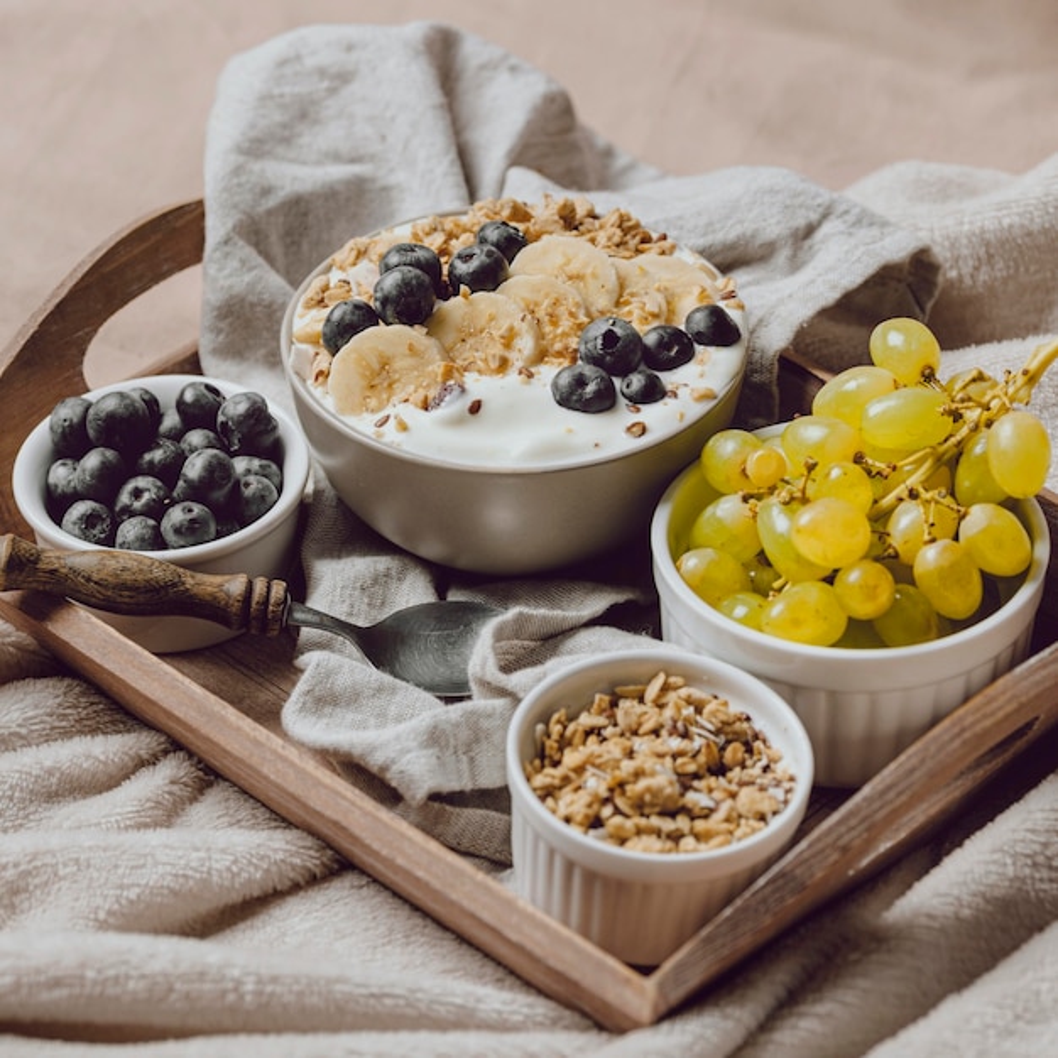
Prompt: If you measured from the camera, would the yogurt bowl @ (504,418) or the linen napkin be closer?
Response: the yogurt bowl

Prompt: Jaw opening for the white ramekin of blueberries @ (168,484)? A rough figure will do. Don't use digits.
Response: nine centimetres

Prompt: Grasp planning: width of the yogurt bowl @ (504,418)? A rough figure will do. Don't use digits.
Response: thirteen centimetres

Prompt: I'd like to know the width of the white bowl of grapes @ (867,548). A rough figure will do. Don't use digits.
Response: twelve centimetres

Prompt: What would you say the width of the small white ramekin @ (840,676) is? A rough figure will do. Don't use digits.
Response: ten centimetres

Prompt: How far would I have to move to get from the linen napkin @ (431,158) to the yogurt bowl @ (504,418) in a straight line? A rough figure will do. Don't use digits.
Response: twenty centimetres

